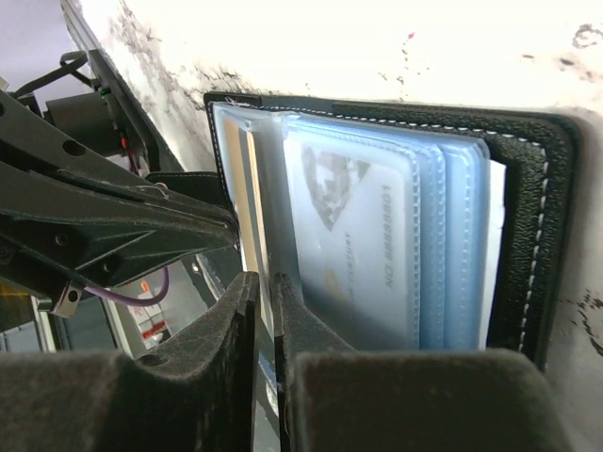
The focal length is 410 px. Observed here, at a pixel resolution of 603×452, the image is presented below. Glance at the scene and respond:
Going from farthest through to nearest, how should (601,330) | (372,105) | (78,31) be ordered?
(78,31)
(372,105)
(601,330)

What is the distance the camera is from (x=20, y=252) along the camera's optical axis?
0.185 m

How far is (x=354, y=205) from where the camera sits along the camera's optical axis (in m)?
0.104

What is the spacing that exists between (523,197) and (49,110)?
1.288ft

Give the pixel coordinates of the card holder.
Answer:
(538, 188)

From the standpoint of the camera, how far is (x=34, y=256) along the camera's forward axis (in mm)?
178

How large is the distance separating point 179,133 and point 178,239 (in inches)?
3.62

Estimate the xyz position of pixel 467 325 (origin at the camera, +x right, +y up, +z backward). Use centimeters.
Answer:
(3.6, -2.2, -9.1)

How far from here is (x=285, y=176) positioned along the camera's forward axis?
5.30 inches

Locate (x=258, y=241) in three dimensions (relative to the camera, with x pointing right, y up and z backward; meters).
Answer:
(-0.017, -0.006, -0.160)

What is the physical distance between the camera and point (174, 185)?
22.2 centimetres

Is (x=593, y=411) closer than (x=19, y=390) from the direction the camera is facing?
No

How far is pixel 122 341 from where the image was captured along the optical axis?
212.2cm

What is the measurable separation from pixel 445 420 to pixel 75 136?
40.2cm

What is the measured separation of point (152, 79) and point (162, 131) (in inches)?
1.52

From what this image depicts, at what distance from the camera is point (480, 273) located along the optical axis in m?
0.084

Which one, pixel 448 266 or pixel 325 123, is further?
pixel 325 123

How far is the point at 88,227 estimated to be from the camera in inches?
7.31
